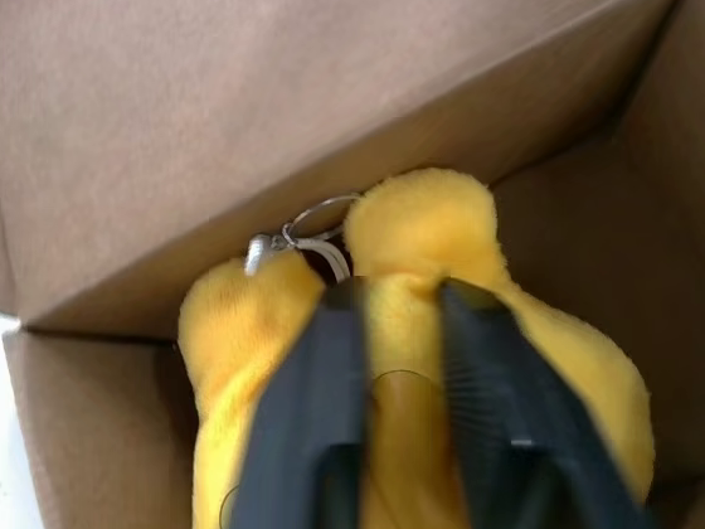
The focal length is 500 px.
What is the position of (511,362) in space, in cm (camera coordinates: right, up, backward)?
(2.2, -1.4, -6.8)

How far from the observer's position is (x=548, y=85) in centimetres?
9.6

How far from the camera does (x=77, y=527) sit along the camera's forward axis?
0.281 feet

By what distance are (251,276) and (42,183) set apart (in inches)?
1.96

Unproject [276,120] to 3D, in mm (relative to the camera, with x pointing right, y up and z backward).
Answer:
(-15, 28, -95)

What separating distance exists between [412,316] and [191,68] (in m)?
0.069

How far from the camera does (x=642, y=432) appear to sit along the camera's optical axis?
0.303 ft

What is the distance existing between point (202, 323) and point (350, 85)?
55mm

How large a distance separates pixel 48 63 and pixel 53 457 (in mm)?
91

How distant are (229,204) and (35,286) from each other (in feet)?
0.137

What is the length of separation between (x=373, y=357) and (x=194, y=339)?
3.8cm

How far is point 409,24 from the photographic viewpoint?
0.091 m

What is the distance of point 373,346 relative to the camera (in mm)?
89

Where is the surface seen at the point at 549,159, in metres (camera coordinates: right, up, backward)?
(0.053, 0.028, -0.131)

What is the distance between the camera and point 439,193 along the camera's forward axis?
0.101 metres

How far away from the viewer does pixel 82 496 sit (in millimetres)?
90

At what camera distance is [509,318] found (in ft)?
0.258

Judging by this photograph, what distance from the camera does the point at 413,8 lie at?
9.2 cm
